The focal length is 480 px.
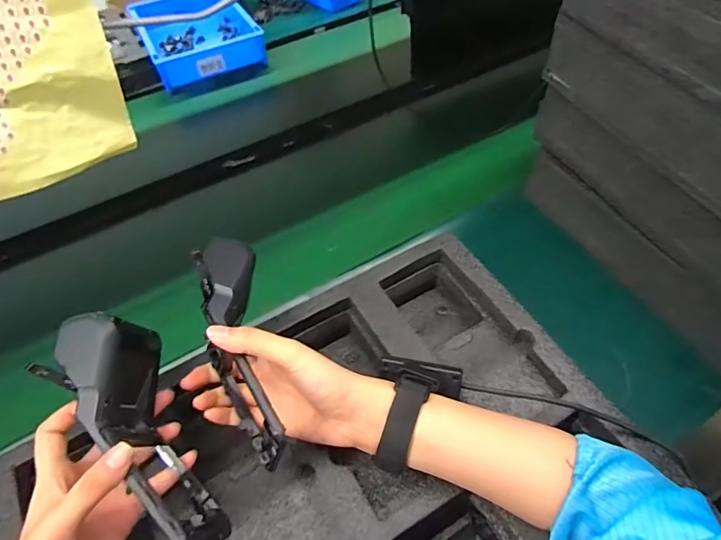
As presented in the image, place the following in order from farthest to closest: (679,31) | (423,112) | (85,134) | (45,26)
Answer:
(423,112) → (679,31) → (85,134) → (45,26)

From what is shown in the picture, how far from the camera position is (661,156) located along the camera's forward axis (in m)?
0.445

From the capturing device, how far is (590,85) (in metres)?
0.493

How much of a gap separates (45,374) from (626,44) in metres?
0.546

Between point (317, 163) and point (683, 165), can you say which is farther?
point (317, 163)

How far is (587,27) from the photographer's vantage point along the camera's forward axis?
1.543 feet

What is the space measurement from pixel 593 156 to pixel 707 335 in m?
0.224

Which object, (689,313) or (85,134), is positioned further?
(689,313)

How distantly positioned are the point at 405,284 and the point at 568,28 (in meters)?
0.318

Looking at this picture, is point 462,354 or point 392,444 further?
point 462,354

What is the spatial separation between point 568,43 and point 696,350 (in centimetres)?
35.4

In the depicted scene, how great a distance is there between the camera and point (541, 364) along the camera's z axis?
0.434 metres

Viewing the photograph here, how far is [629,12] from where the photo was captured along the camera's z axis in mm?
422

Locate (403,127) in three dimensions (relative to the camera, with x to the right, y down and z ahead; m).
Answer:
(0.084, -0.272, 0.916)

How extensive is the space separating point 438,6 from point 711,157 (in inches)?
20.90

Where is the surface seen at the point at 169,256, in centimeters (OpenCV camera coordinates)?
(-31.1, -2.1, 79.9)

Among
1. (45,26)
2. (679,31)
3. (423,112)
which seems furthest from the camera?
(423,112)

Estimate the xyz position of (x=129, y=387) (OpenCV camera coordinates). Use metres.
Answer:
(-0.171, 0.088, 0.364)

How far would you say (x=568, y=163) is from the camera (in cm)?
56.5

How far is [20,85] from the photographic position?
310 mm

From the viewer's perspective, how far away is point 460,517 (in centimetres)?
40.9

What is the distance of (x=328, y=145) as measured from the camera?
86.0 centimetres

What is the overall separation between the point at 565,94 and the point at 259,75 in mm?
662
